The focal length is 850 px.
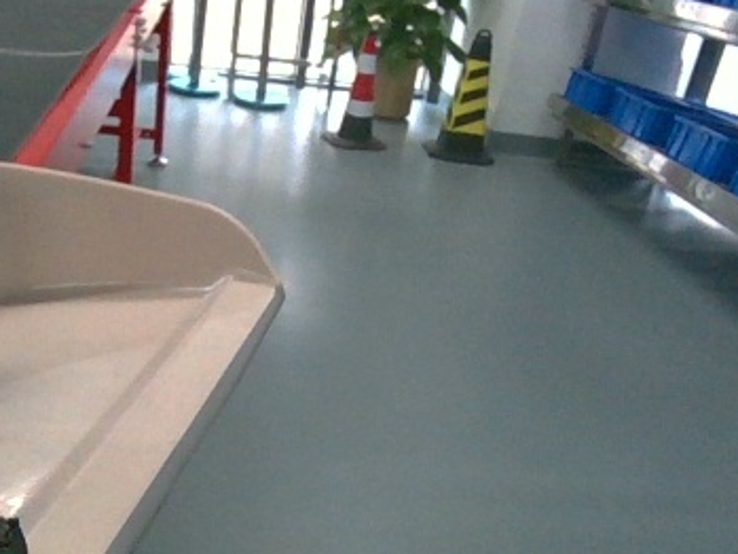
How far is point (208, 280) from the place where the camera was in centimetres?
31.4

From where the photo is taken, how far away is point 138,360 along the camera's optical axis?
0.906 feet

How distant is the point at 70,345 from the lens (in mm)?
281

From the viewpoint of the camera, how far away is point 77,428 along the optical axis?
0.799ft

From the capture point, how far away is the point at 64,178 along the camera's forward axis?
310 mm

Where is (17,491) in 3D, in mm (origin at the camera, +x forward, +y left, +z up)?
(217, 96, -59)

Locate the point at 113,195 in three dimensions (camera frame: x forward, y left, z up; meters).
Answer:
(0.312, 0.096, 0.031)

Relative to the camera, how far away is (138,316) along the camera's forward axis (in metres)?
0.300

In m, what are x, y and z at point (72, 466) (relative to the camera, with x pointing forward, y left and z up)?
(0.218, 0.080, -0.051)

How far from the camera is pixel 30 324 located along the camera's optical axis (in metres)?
0.290

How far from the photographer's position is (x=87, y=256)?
0.310 metres

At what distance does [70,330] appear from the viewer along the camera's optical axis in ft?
0.947
